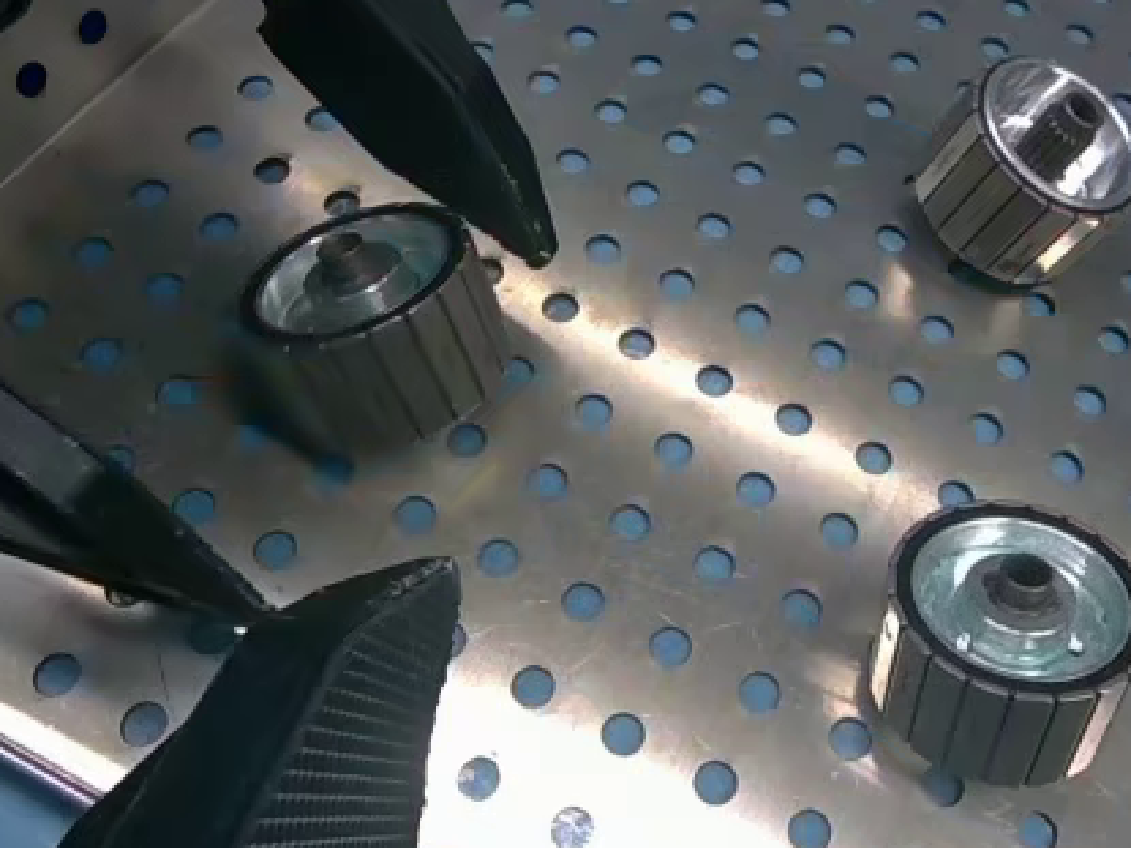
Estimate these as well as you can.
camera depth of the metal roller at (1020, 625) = 6 in.
